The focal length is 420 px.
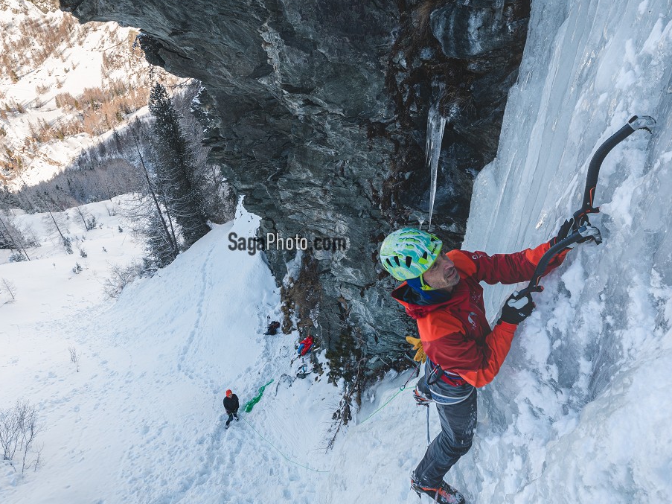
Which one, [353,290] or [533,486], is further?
[353,290]

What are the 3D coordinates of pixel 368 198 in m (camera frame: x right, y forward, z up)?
(0.66, 9.48, 1.20)

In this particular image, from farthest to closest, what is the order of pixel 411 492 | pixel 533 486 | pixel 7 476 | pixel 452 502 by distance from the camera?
pixel 7 476 → pixel 411 492 → pixel 452 502 → pixel 533 486

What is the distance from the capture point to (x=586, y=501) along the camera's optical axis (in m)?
3.08

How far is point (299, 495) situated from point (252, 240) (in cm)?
1168

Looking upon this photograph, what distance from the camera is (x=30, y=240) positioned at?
52328 mm

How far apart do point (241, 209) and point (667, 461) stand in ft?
75.5

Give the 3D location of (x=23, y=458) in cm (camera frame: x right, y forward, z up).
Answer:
(-948, 1174, -626)

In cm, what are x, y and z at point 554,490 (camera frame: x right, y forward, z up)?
(160, 340, -178)

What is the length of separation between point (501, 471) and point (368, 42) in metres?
6.14

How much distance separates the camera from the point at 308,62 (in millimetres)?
7107

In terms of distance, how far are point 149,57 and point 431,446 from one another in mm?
10089

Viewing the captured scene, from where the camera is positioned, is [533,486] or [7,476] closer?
[533,486]

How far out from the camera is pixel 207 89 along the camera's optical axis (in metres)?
11.0

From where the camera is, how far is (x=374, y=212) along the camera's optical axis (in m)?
9.56

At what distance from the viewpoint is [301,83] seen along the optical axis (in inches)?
295

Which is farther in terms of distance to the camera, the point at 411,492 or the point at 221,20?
the point at 221,20

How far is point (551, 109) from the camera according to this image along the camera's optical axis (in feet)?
15.9

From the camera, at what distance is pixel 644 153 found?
10.9ft

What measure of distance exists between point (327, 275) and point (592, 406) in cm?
982

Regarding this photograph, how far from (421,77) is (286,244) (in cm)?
931

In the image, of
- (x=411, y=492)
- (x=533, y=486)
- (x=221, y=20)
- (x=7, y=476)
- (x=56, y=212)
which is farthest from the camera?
(x=56, y=212)

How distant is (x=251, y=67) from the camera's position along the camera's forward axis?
8485mm
